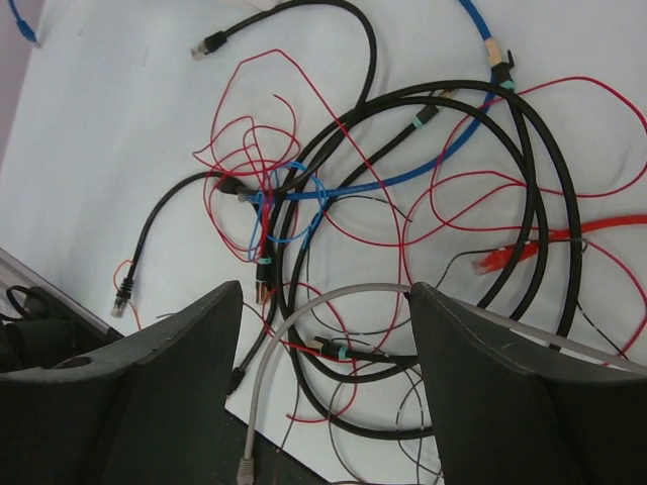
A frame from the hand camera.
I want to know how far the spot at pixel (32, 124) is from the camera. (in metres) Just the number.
0.56
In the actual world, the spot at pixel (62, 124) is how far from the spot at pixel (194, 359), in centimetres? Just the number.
57
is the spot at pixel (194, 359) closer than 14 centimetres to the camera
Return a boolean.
true
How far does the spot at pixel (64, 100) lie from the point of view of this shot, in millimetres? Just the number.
526
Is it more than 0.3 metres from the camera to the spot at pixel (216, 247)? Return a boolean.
true
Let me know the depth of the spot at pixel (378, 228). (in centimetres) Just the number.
33
